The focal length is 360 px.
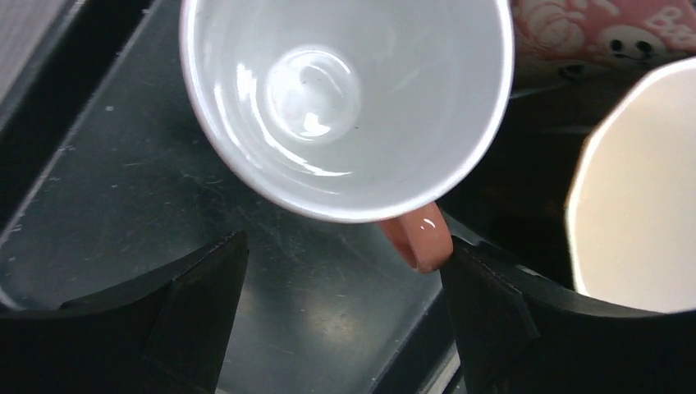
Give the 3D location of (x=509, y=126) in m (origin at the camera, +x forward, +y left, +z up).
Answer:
(0.134, -0.061, 0.028)

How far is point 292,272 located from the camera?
7.75 inches

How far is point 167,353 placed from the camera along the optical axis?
0.278 feet

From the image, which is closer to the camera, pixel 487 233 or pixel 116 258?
pixel 487 233

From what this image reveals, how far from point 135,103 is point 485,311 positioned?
0.172 m

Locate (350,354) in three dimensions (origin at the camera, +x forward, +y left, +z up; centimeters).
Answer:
(21.3, -0.1, -9.3)

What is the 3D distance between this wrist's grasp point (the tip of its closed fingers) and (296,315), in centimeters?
7.6

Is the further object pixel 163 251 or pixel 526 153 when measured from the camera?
pixel 163 251

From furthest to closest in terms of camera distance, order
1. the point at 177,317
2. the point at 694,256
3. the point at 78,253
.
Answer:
the point at 78,253
the point at 694,256
the point at 177,317

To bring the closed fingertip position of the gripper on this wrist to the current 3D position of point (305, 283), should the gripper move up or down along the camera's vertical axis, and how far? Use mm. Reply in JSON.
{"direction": "down", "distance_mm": 29}

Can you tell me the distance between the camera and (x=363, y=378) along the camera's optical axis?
21.8cm

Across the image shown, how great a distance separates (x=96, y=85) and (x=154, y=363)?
139 mm

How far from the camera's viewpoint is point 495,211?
0.132m

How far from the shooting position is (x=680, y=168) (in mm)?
110

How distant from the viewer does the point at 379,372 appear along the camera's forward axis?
0.219 meters

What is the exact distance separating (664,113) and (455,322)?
0.296 ft

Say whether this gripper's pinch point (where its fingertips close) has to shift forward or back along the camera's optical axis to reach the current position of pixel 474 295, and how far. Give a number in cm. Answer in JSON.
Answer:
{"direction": "back", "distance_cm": 4.1}

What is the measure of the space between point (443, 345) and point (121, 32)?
0.763 feet

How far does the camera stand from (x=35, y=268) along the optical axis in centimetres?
16.8

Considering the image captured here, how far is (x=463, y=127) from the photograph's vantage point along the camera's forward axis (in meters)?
0.102

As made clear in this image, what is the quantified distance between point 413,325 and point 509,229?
0.389 ft

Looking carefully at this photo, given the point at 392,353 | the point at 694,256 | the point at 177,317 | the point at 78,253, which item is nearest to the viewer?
the point at 177,317

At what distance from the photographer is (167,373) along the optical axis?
3.35 inches

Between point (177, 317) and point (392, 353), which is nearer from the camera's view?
point (177, 317)

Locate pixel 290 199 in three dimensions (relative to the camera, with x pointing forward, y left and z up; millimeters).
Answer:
(90, 15, 0)

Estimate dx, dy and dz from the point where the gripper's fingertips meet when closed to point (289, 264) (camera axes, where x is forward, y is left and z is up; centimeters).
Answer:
(4.6, 3.0, -1.8)
